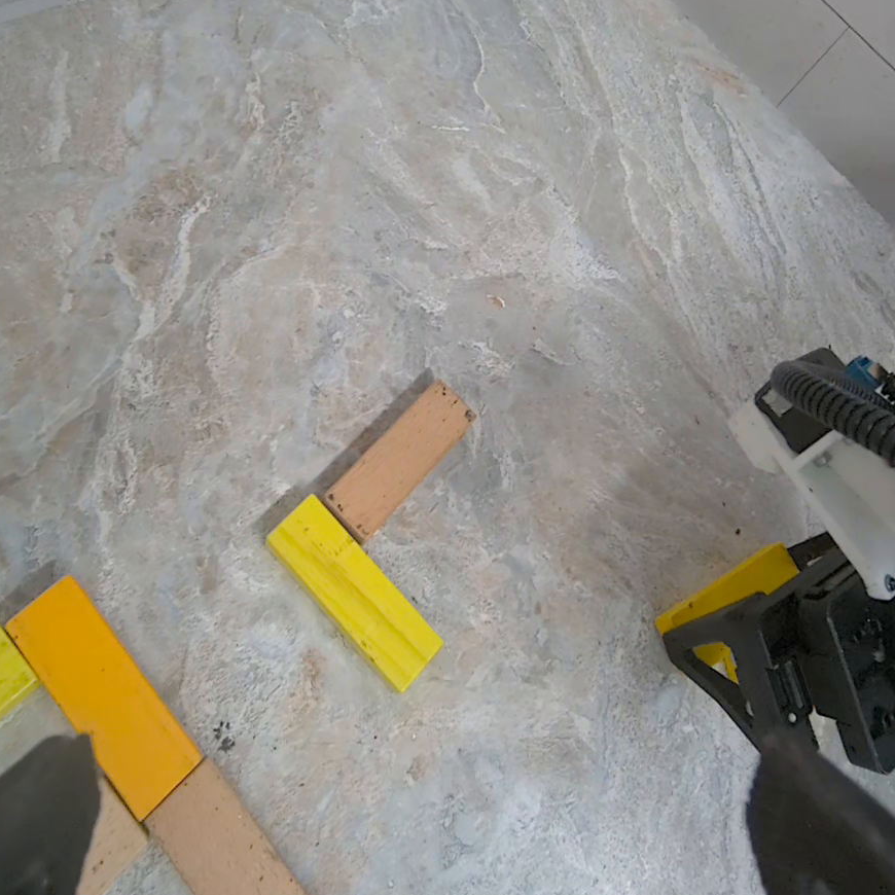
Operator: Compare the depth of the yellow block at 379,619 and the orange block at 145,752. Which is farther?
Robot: yellow block
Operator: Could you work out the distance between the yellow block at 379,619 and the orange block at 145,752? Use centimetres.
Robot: 10.4
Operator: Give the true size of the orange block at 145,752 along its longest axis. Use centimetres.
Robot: 8.7
